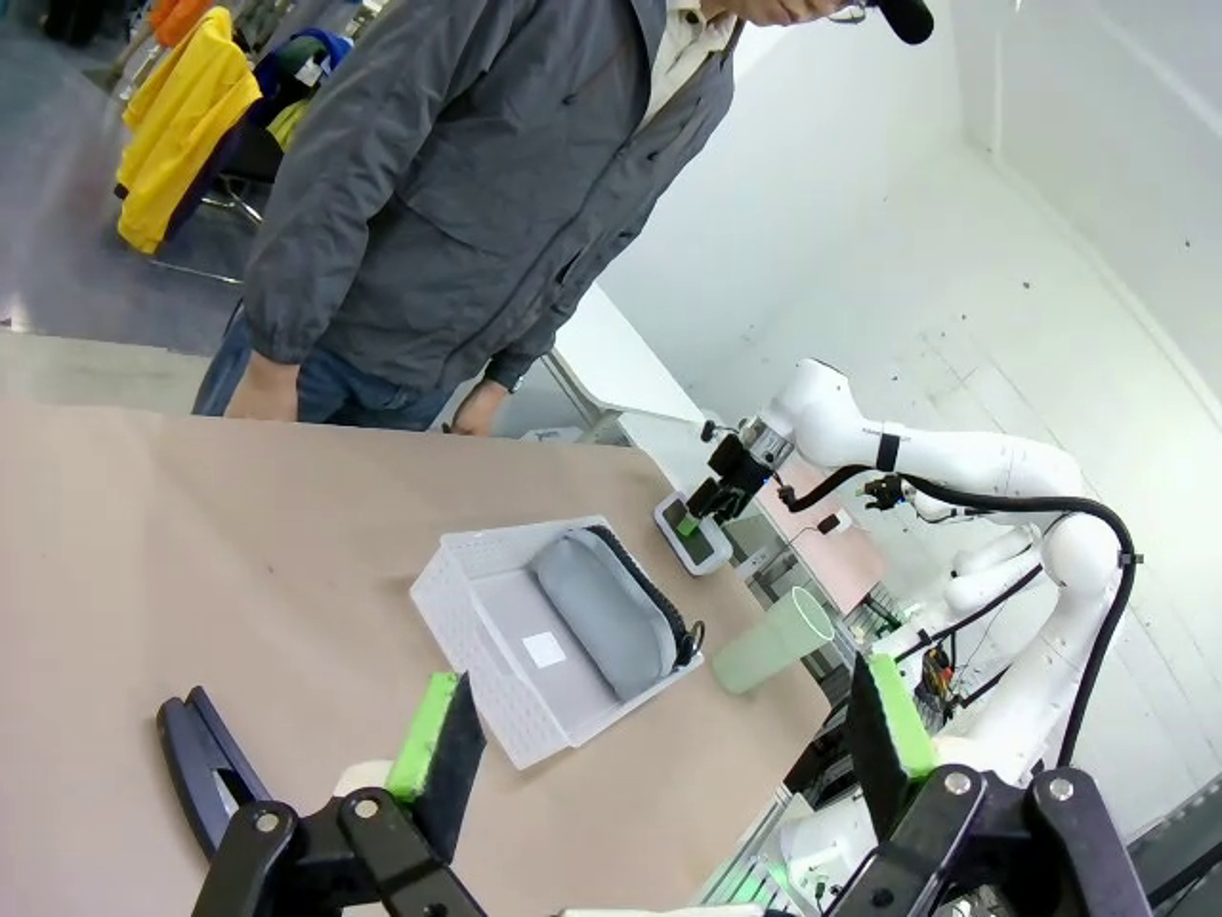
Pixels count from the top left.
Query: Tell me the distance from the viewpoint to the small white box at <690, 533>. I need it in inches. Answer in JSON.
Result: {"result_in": 42.8}
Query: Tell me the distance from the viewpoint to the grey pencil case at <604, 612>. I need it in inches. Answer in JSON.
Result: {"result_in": 27.5}
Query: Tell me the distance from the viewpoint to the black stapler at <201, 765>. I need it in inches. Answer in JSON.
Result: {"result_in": 13.3}
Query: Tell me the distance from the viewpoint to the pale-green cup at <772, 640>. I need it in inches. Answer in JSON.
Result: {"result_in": 35.4}
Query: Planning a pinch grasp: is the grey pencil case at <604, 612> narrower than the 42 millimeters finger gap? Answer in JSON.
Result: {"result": false}
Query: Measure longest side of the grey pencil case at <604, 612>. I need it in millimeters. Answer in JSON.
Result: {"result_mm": 189}
